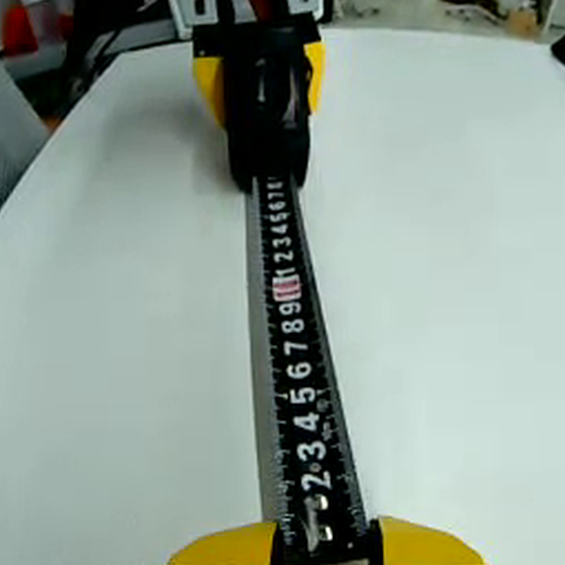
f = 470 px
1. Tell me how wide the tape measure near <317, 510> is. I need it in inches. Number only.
1.1
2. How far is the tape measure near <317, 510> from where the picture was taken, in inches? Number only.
4.6
